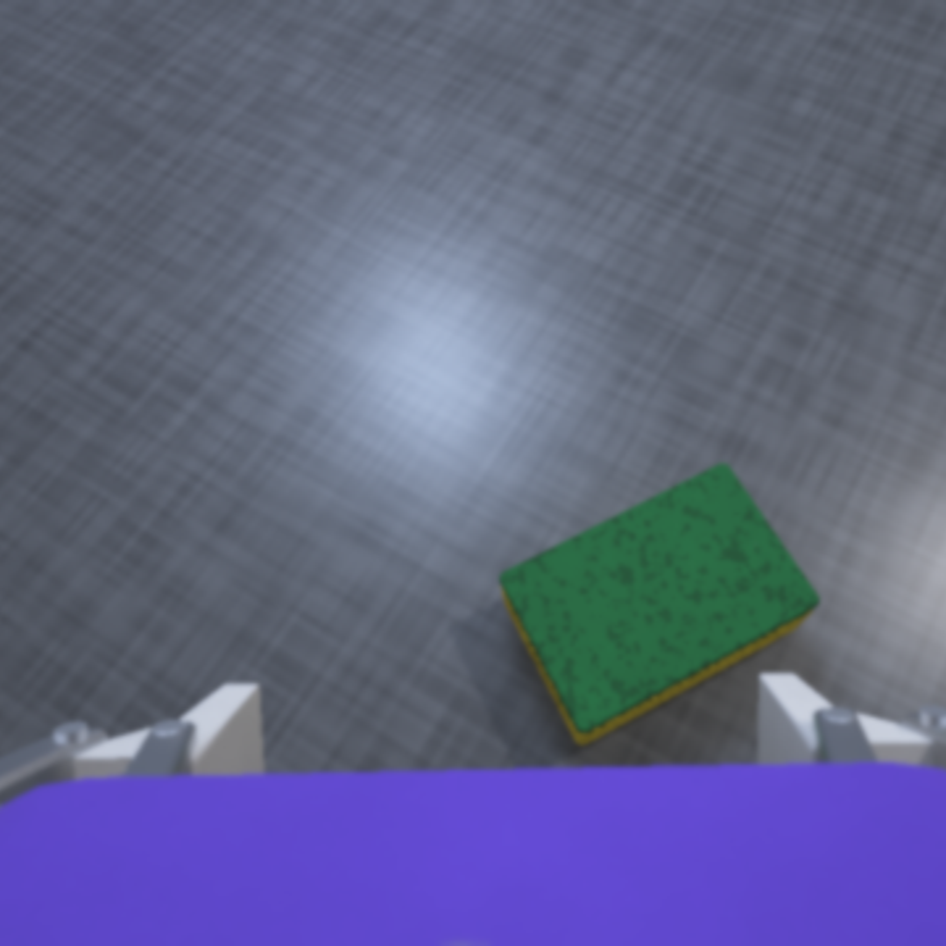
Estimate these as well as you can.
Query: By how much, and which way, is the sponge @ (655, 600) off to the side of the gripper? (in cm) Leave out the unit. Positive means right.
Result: 4.9
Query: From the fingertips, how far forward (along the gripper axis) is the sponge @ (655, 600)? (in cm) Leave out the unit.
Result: 14.9
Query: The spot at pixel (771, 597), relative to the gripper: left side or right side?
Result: right
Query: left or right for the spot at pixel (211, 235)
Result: left
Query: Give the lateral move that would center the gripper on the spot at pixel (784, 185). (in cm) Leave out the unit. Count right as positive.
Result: 13.2
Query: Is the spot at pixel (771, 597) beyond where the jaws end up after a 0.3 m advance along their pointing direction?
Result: no
